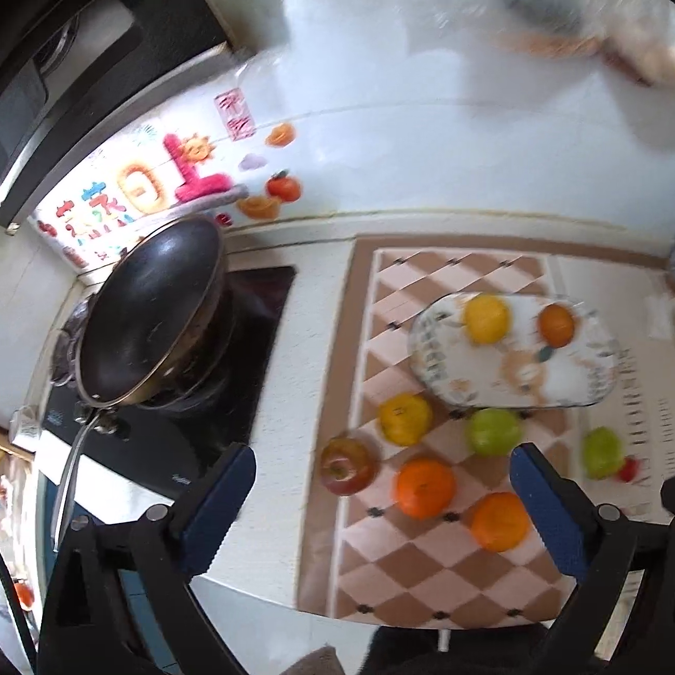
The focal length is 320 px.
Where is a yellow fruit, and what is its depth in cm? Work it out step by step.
Pixel: (486, 318)
Endpoints: (486, 294), (486, 345)
Size in pixels = 345 − 294 = 51 px
True size ≈ 6.0 cm
Depth = focal length × true size / size in pixels = 320 × 6.0 / 51 = 37.6 cm
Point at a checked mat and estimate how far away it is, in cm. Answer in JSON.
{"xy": [379, 551], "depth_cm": 30.0}
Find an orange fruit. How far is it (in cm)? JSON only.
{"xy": [556, 325], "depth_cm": 33.9}
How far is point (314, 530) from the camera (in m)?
0.318
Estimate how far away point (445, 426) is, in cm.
35.8
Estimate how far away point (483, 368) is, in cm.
37.6
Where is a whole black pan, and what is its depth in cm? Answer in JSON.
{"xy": [153, 312], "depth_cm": 42.7}
